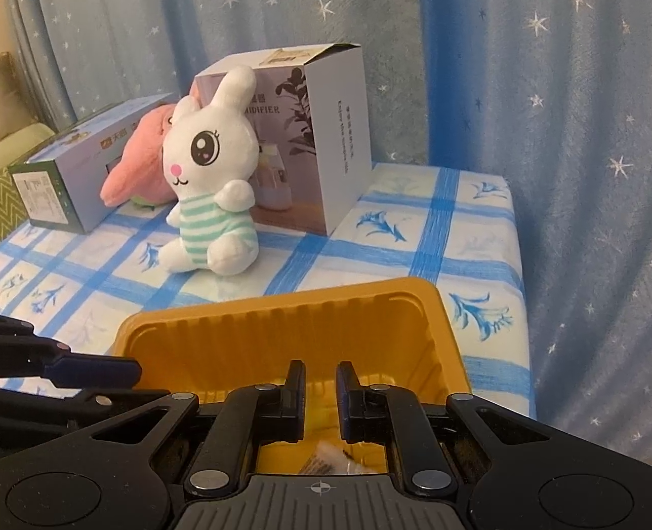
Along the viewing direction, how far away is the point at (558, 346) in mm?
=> 568
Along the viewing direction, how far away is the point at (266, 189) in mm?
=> 395
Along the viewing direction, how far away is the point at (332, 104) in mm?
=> 349
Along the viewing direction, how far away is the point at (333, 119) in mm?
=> 356
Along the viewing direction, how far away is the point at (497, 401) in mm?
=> 232
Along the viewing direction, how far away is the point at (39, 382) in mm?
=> 282
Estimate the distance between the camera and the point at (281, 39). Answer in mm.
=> 565
